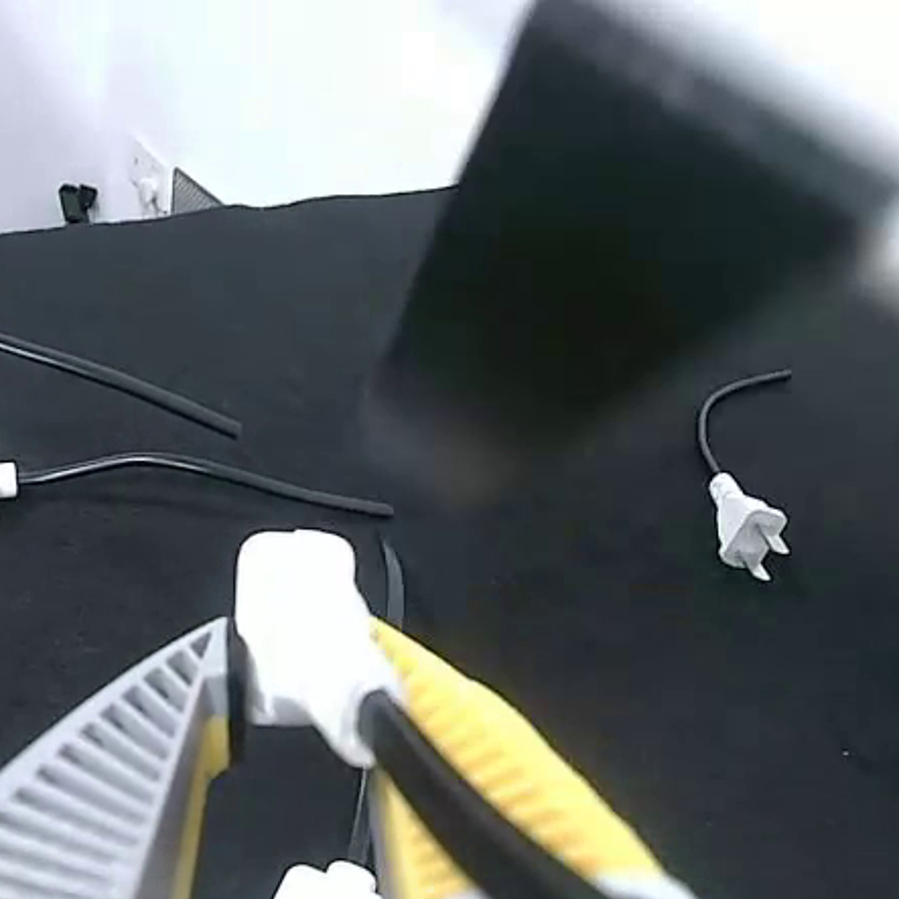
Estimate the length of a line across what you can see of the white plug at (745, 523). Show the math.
Physical span ≈ 2.4 cm
Edge pixels: (721, 557), (762, 499)
Span in pixels = √((762 - 721)² + (557 - 499)²) = 71 px
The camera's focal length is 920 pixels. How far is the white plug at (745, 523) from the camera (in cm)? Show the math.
Distance = focal length × physical span / span in pixels = 920 × 2.4 / 71 = 31.1 cm
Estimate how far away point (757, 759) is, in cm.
26.7
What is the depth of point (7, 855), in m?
0.08
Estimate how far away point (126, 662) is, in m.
0.26
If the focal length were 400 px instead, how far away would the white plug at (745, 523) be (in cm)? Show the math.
Distance = focal length × physical span / span in pixels = 400 × 2.4 / 71 = 13.5 cm
